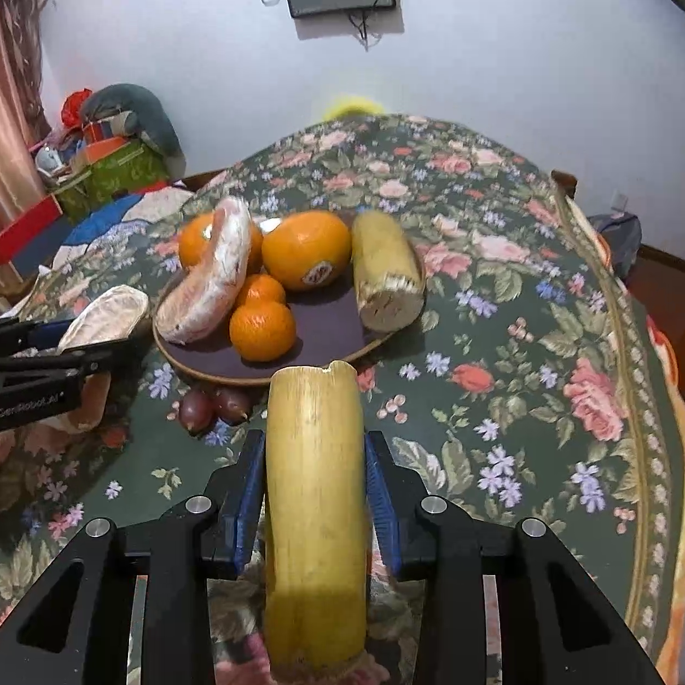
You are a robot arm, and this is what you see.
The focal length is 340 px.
Estimate the distance between the camera and the long yellow-green fruit located at (390,286). Answer: I'd say 0.150 metres.
Estimate the distance between the camera and the floral cloth located at (523,395). Answer: I'd say 0.161 metres.
how wide the long yellow-green fruit located at (390,286) is? Answer: roughly 0.033 metres
